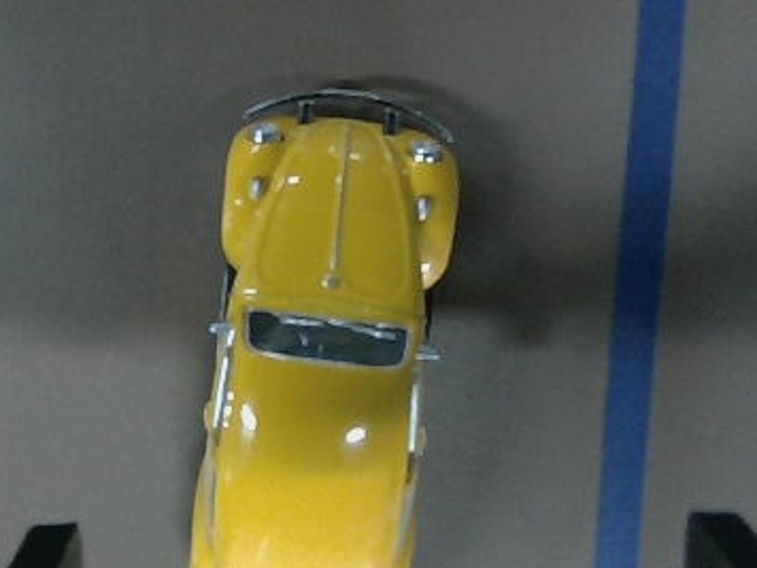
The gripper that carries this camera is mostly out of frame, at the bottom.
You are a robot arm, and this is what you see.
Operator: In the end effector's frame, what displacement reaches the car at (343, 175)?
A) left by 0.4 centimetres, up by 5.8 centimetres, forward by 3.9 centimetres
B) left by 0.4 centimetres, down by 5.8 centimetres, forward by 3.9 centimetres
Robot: A)
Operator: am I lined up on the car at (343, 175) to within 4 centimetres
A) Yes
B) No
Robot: B)
